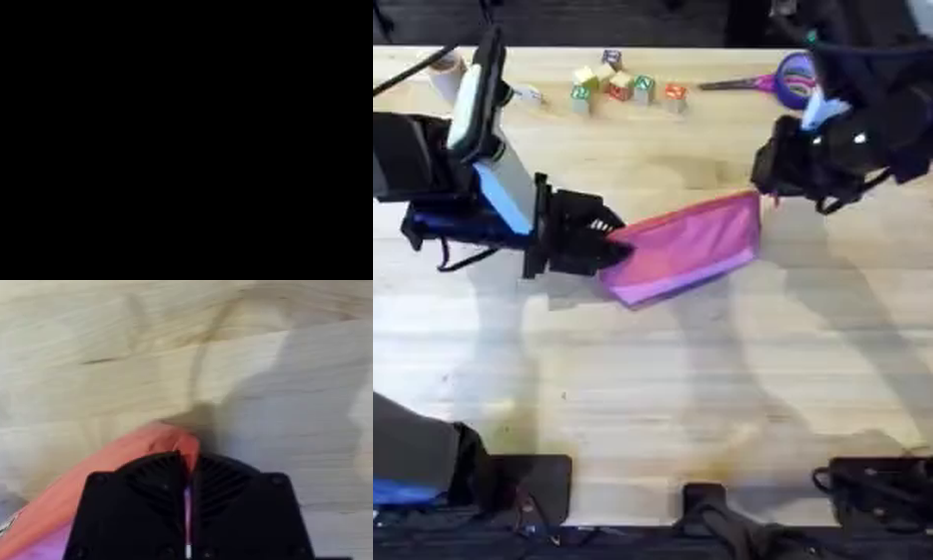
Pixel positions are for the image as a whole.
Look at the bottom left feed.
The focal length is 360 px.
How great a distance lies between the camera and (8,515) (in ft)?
1.11

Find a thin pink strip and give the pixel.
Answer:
(188, 511)

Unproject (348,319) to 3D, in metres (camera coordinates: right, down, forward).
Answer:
(0.113, -0.070, 0.254)

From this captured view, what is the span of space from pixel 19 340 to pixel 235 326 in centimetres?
18.3

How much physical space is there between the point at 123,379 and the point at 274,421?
12.4 centimetres

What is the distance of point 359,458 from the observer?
0.27 meters

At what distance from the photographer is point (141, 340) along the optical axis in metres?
0.29

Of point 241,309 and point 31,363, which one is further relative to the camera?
point 31,363

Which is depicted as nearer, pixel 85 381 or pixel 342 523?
pixel 342 523

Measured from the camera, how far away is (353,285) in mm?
250

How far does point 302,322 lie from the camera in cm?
26.0

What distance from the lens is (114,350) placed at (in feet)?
0.96

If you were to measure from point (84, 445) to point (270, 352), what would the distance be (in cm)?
17.1

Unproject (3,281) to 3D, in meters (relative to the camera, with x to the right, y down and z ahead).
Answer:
(-0.153, -0.116, 0.304)

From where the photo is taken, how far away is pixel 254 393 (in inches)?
10.84

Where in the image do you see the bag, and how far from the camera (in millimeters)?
(33,540), 252 millimeters

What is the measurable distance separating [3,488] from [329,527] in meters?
0.29

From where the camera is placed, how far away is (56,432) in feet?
1.04

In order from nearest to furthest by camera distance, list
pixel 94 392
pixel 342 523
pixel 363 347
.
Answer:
pixel 363 347, pixel 342 523, pixel 94 392
